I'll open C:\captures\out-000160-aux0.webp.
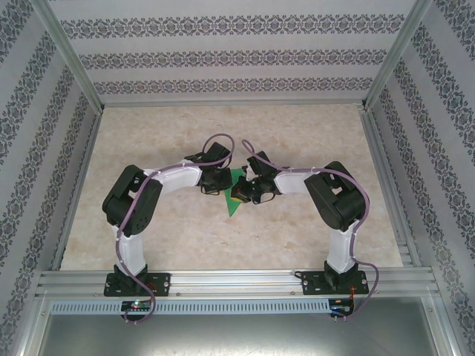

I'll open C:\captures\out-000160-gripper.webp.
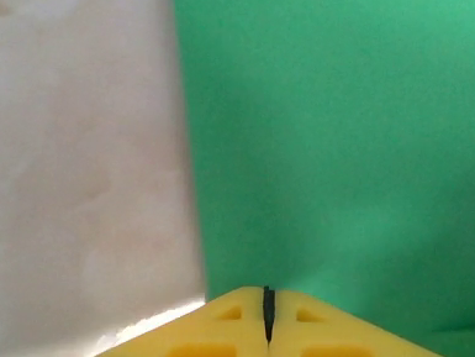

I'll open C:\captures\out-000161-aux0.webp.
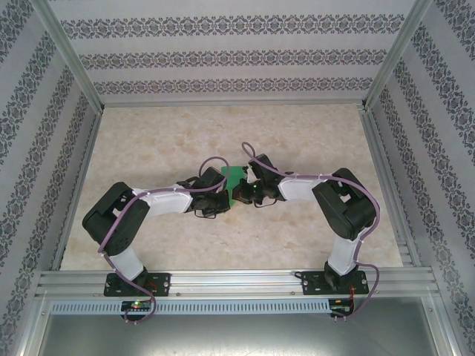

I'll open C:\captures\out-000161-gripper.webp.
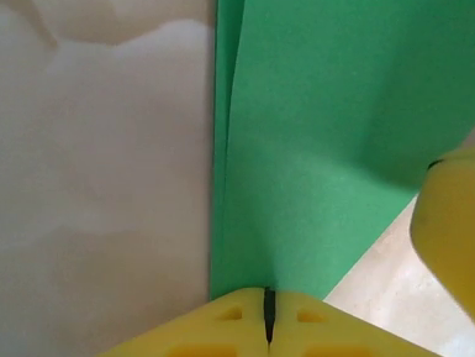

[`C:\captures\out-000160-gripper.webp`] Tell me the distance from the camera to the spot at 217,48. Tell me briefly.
The depth is 9.0 centimeters.
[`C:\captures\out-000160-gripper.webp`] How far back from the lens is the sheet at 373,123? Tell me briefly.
Maybe 10.4 centimeters.
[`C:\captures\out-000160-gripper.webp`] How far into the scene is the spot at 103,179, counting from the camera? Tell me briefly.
Looks like 9.2 centimeters.
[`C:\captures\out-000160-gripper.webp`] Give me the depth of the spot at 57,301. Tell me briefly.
I'd say 9.6 centimeters.
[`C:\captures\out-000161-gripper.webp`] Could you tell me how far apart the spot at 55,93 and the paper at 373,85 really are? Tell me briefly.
Close to 5.5 centimeters.
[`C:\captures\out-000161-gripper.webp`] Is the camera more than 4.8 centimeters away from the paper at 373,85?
Yes.
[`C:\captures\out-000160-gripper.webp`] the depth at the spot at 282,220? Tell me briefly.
10.5 centimeters, roughly.
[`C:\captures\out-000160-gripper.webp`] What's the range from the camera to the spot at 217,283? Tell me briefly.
10.5 centimeters.
